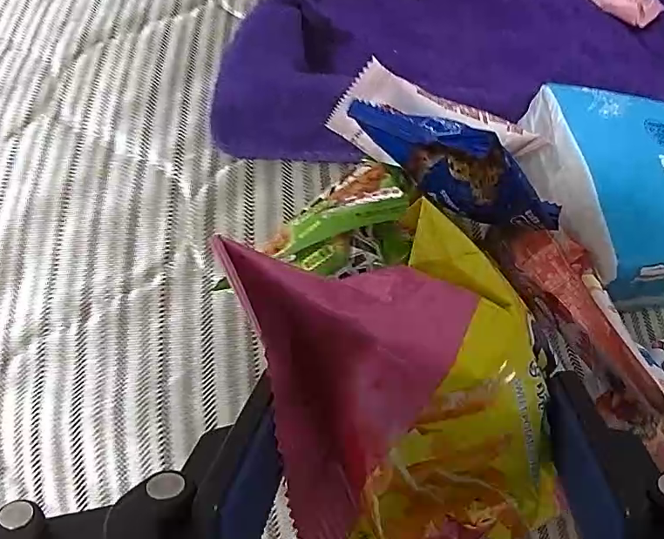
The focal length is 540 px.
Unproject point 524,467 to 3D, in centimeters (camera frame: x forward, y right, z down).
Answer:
(10.0, 3.8, 4.2)

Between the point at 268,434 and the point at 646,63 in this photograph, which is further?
the point at 646,63

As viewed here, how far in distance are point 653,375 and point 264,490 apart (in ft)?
0.397

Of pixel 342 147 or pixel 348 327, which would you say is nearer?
pixel 348 327

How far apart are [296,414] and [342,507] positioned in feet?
0.080

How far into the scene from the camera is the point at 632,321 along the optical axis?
212 millimetres

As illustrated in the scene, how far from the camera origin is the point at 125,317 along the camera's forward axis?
0.185m

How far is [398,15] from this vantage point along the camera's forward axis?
268 mm

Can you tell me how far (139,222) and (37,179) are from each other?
0.178 feet

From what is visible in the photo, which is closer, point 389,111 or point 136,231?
point 389,111

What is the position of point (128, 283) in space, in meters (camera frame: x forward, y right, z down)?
(0.190, -0.076, 0.006)

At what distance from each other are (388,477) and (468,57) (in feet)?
0.765

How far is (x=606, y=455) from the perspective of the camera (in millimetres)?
78

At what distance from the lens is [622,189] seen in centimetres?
16.7

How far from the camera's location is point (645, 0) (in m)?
0.301

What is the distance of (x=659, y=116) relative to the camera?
18.9cm

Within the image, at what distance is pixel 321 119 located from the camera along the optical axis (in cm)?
20.6
